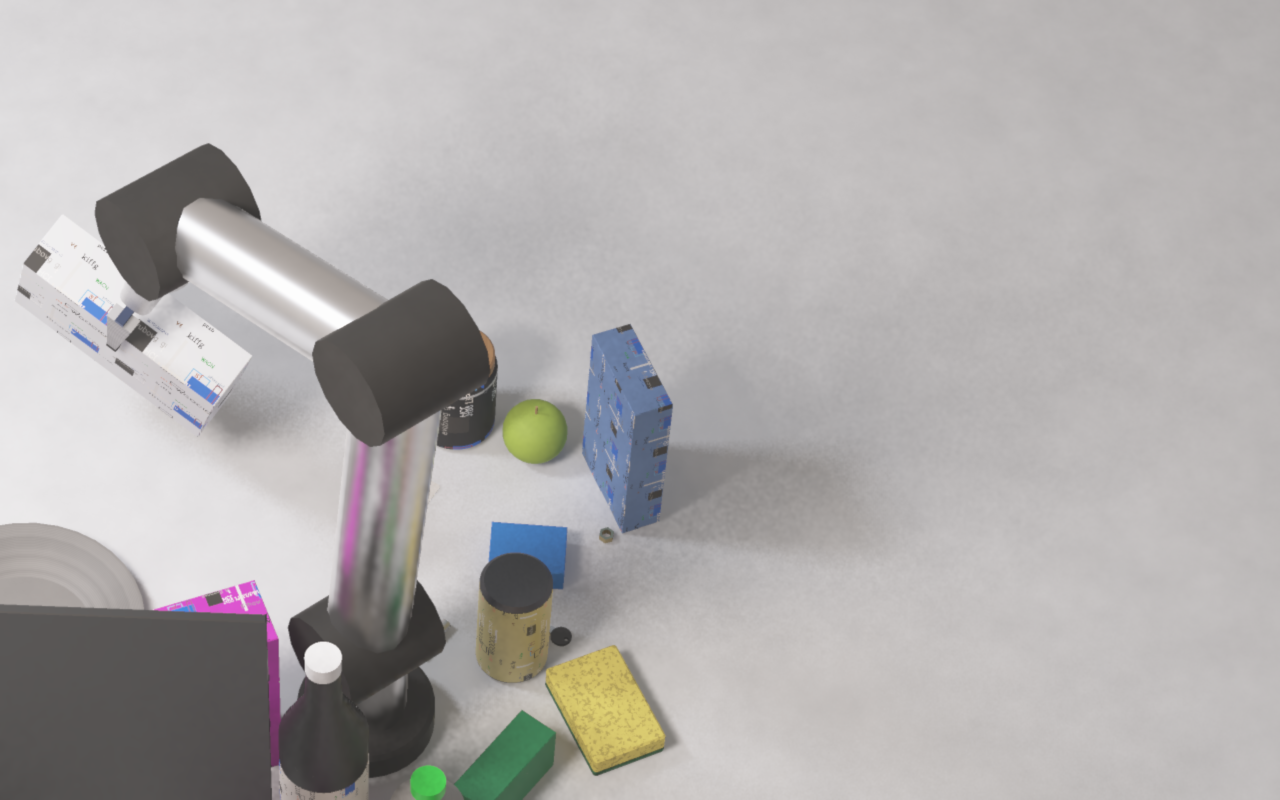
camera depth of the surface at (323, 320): 9.4 feet.
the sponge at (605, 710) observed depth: 10.9 feet.
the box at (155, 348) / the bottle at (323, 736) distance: 1.4 feet.
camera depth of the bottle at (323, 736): 10.0 feet.
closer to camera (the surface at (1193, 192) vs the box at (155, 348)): The box at (155, 348).
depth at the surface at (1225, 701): 11.2 feet.
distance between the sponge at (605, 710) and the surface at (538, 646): 0.3 feet.
